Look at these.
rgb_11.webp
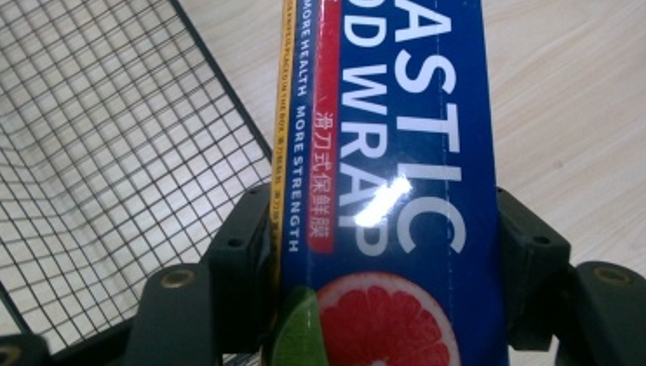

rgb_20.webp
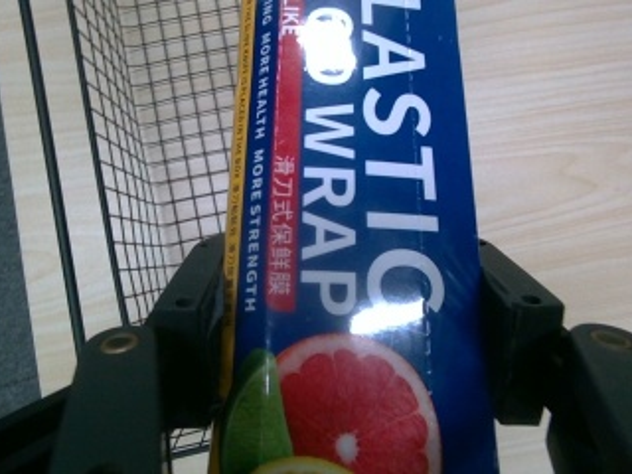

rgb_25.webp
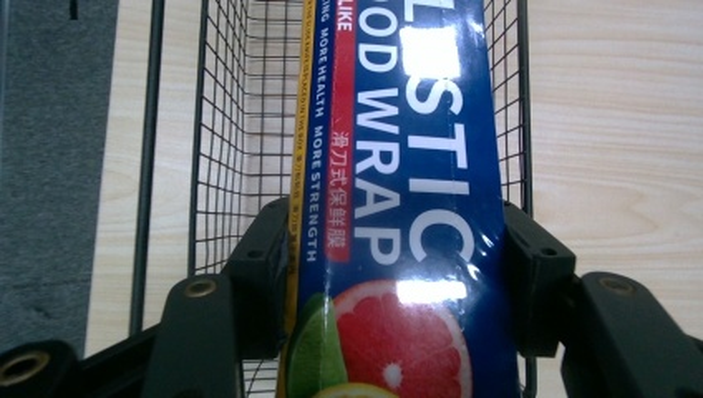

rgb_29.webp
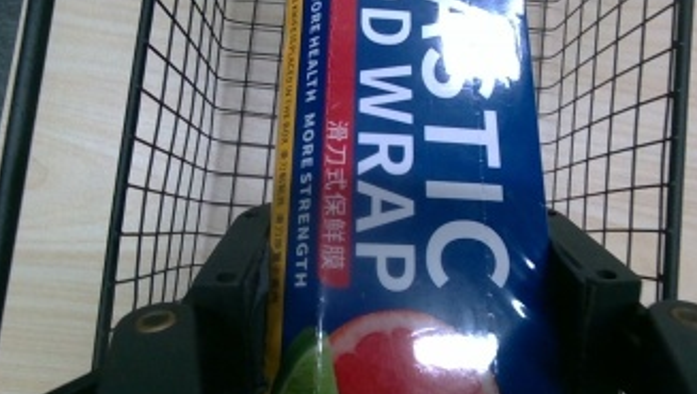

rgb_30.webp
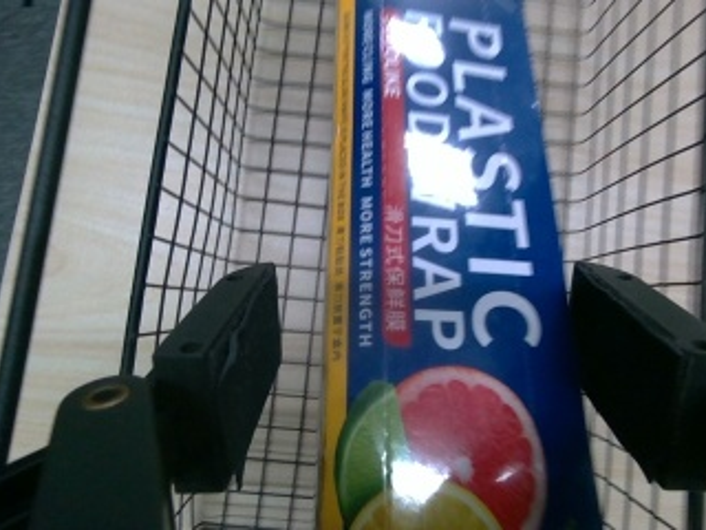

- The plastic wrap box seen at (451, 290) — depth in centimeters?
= 9.3
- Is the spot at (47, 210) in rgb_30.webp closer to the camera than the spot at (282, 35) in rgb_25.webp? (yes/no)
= Yes.
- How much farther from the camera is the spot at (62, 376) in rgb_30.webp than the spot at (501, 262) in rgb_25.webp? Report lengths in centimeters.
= 11.7
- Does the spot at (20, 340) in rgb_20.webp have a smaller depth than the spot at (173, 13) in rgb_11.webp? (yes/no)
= No.
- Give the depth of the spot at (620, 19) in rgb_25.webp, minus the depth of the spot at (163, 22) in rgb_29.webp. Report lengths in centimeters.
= 5.5
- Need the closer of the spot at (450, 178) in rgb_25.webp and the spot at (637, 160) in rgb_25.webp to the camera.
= spot at (450, 178) in rgb_25.webp
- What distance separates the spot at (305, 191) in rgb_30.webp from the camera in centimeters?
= 20.2
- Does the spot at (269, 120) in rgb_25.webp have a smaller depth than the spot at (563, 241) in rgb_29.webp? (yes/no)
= No.
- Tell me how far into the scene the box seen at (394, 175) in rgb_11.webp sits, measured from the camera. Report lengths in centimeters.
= 8.2
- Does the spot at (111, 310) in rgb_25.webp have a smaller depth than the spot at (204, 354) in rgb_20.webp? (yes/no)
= No.
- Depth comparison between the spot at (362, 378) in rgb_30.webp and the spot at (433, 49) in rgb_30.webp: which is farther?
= spot at (433, 49) in rgb_30.webp
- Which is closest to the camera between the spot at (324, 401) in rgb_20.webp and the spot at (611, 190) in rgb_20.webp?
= spot at (324, 401) in rgb_20.webp
